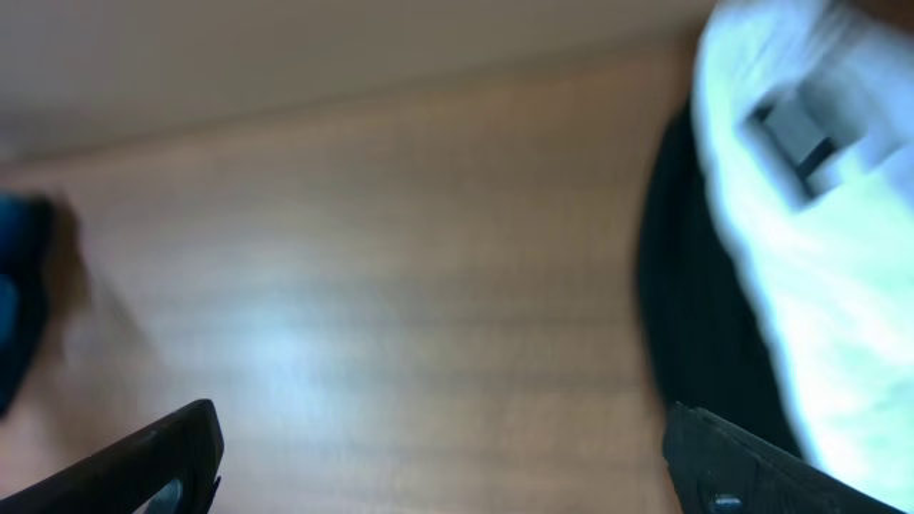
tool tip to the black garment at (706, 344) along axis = 7.7 inches
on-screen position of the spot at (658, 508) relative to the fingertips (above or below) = below
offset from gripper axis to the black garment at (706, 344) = right 6.9 inches, then down 4.7 inches
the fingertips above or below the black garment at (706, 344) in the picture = below
